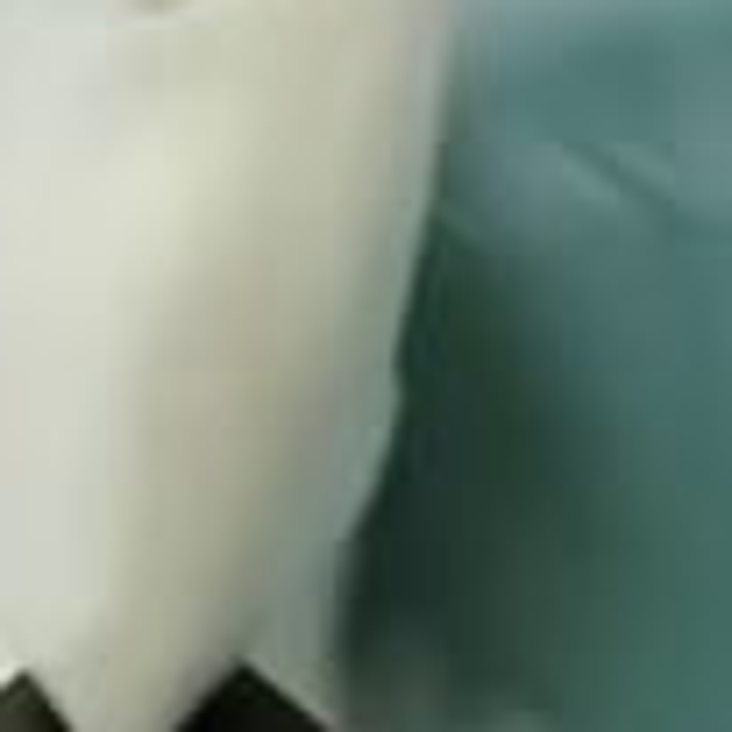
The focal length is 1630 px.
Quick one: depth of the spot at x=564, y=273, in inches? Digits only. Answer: 8.5
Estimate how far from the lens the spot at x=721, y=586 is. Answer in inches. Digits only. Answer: 8.1
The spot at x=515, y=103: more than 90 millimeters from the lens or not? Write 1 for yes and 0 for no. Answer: 1
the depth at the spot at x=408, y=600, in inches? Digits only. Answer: 9.5
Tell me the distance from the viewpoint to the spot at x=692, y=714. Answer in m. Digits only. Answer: 0.212
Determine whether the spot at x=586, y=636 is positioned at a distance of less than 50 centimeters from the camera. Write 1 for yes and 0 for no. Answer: 1
